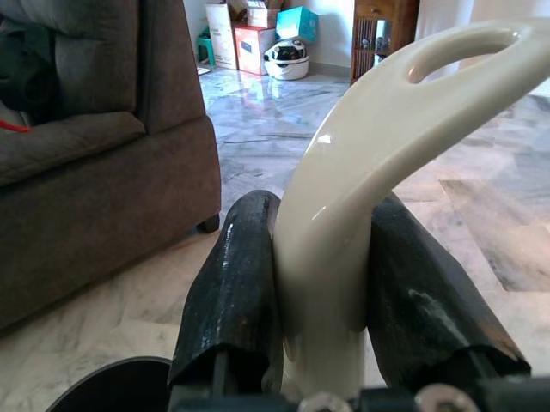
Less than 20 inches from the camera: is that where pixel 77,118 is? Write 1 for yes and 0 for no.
0
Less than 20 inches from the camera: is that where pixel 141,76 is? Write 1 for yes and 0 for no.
0
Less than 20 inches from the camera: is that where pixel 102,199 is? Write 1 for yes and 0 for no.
0
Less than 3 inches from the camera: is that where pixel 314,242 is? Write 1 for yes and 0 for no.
1
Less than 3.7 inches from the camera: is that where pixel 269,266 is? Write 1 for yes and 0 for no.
1
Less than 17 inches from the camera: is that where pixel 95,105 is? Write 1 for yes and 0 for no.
0
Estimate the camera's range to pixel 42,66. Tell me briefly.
Close to 33.7 inches.
